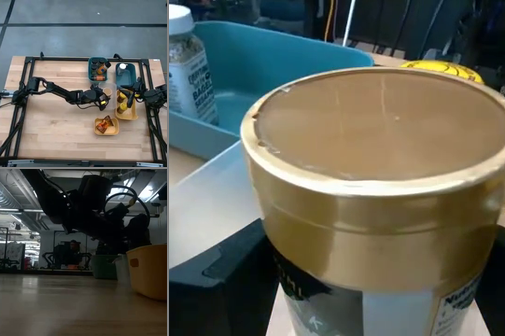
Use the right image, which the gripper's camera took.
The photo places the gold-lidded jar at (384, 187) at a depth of 4.8 centimetres.
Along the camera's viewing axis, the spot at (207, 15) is 269.2 centimetres out.
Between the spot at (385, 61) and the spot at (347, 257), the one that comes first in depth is the spot at (347, 257).
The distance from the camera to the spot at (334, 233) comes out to 5.4 centimetres.
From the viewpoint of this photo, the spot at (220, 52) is 34.0 centimetres away.
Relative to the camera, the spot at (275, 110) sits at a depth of 7.5 centimetres.
